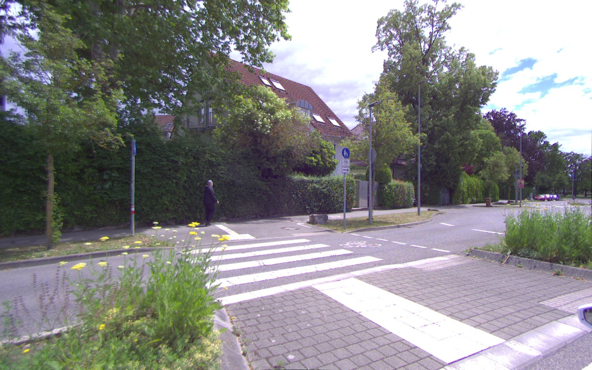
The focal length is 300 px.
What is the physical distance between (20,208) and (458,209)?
25063mm

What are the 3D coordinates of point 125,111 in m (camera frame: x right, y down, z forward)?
(-6.72, -2.81, 11.77)

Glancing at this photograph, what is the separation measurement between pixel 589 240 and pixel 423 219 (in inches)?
380

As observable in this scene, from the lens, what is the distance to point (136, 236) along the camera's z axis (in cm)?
860

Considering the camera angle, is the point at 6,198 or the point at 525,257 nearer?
the point at 525,257

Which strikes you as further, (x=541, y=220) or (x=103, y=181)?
(x=103, y=181)

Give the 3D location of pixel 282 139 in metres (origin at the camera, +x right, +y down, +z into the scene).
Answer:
(-0.75, -2.20, 14.50)

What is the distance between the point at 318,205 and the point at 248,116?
715 cm

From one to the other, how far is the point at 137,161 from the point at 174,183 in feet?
5.36

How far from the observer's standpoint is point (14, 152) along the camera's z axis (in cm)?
844

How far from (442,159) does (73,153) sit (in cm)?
3236

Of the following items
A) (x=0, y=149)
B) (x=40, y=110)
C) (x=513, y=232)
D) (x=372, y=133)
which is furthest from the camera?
(x=372, y=133)

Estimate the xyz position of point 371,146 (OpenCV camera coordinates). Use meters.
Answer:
(3.75, -1.98, 15.52)

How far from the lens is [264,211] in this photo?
15.5 metres

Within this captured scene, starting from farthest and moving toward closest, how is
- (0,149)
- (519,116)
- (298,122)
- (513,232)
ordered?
(519,116) → (298,122) → (0,149) → (513,232)

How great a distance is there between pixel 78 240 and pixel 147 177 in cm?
349

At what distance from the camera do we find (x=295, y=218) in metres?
14.4

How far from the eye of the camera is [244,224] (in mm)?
11761

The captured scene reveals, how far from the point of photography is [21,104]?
241 inches

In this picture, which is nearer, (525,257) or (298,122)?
(525,257)

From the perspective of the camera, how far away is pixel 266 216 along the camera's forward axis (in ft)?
48.7

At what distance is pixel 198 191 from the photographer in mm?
12183

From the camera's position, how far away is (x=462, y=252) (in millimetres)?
7227
